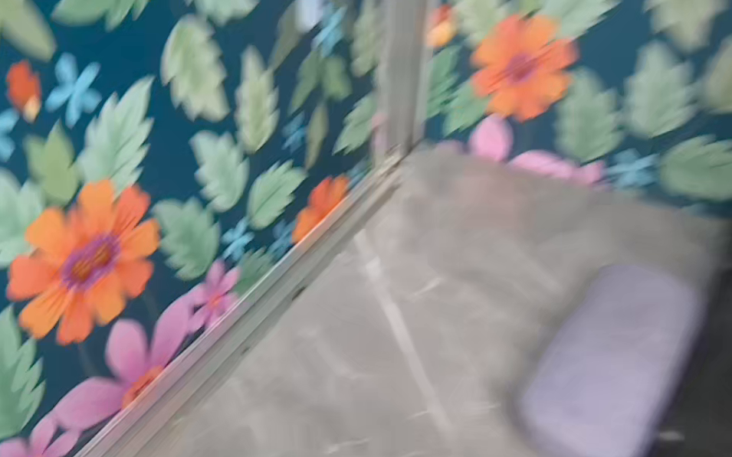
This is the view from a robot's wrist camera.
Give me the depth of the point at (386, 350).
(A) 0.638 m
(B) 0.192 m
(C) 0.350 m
(C)
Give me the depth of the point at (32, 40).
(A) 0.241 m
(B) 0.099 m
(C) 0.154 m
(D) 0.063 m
(A)
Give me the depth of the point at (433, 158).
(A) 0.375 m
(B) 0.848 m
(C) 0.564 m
(C)
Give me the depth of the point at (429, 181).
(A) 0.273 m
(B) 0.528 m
(B)
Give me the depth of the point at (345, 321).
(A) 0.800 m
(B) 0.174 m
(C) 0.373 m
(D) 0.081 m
(C)
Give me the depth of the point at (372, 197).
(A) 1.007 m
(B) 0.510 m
(B)
